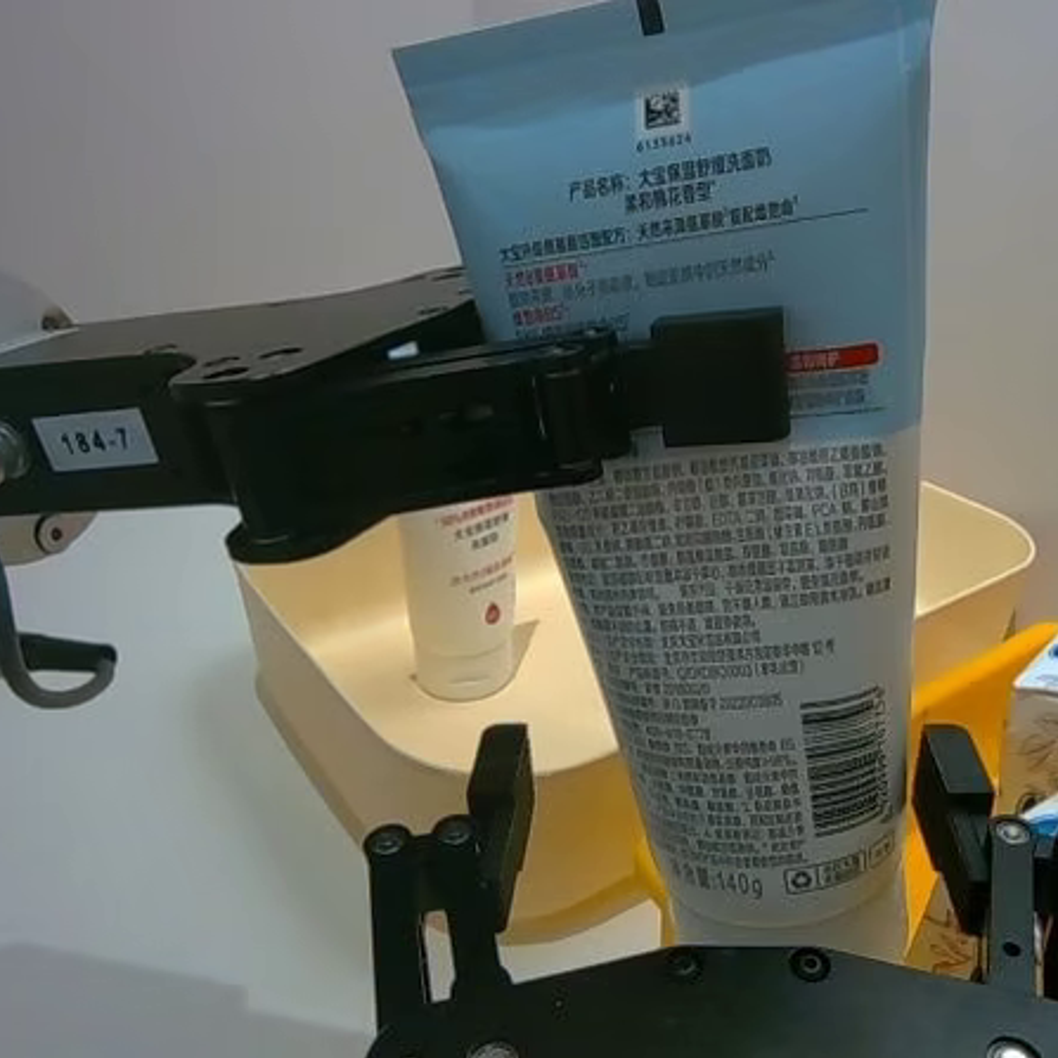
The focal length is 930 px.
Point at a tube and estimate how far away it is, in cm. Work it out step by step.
Pixel: (457, 550)
Edge pixels: (407, 606), (515, 596)
Apparent size = sqrt((515 - 407)^2 + (606 - 596)^2) = 108 px
True size: about 5.0 cm
Distance from the camera = focal length * true size / apparent size = 930 * 5.0 / 108 = 43.1 cm
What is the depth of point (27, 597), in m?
0.507
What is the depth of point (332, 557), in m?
0.480
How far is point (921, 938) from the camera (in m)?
0.239
